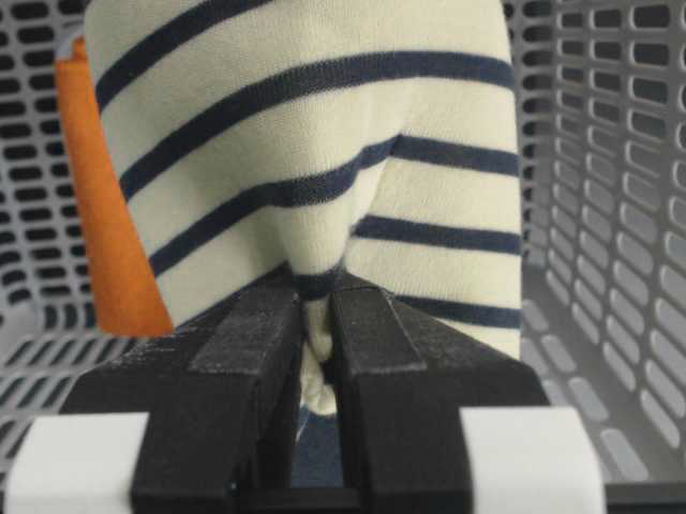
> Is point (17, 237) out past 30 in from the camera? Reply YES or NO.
NO
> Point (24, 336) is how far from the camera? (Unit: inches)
15.3 in or so.
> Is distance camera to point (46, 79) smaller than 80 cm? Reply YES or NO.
YES
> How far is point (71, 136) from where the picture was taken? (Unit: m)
Roughly 0.312 m.
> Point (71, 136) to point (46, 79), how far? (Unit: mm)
About 60 mm apart.
